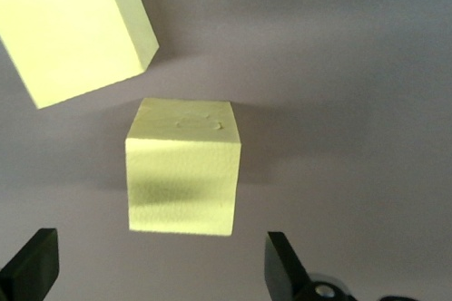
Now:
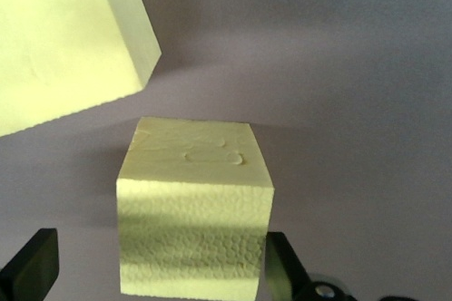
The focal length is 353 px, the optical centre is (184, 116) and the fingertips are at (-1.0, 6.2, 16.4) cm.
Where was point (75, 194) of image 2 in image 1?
[92, 162]
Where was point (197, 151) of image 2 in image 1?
[186, 121]
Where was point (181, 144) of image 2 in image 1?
[175, 116]
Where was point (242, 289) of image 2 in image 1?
[222, 224]
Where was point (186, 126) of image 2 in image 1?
[179, 104]
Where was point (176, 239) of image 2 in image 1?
[170, 184]
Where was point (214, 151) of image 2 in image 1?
[199, 121]
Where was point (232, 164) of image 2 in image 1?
[212, 129]
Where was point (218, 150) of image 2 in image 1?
[202, 120]
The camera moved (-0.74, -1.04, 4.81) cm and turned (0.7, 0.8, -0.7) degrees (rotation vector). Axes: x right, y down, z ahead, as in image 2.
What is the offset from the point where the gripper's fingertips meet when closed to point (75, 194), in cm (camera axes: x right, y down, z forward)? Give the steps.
Same point in image 1: (92, 162)
Lens distortion: small
Corrected for the turn = (92, 162) rotated by (-0.7, -0.8, 0.7) degrees = (86, 165)
Parallax in y = 165 - 194 = -29 px
Pixels from centre = 165 - 116 = 49 px
Depth = (focal length · move down - pixels from centre · move ahead) / parallax = (353 · (-1.04) - 49 · 4.81) / (-29) = (-367.12 - 235.69) / (-29) = -602.81 / (-29) = 20.8 cm
Right of the camera = (x - centre x) · depth / focal length = (75 - 184) · 20.8 / 353 = -6.4 cm
Down from the camera = (y - centre y) · depth / focal length = (194 - 116) · 20.8 / 353 = 4.6 cm
From the fingertips = (right, down, depth) - fingertips = (-6.4, 4.6, 20.8) - (-1.0, 6.2, 16.4) = (-5.4, -1.6, 4.4) cm
Between the fingers? no
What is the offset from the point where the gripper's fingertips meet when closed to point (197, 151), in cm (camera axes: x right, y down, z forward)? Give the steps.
Same point in image 1: (186, 121)
Lens distortion: small
Corrected for the turn = (186, 121) rotated by (-0.7, -0.8, 0.7) degrees = (181, 125)
Parallax in y = 125 - 151 = -26 px
Pixels from centre = 125 - 116 = 9 px
Depth = (focal length · move down - pixels from centre · move ahead) / parallax = (353 · (-1.04) - 9 · 4.81) / (-26) = (-367.12 - 43.29) / (-26) = -410.41 / (-26) = 15.8 cm
Right of the camera = (x - centre x) · depth / focal length = (197 - 184) · 15.8 / 353 = 0.6 cm
Down from the camera = (y - centre y) · depth / focal length = (151 - 116) · 15.8 / 353 = 1.6 cm
From the fingertips = (right, down, depth) - fingertips = (0.6, 1.6, 15.8) - (-1.0, 6.2, 16.4) = (1.6, -4.6, -0.6) cm
Between the fingers? no
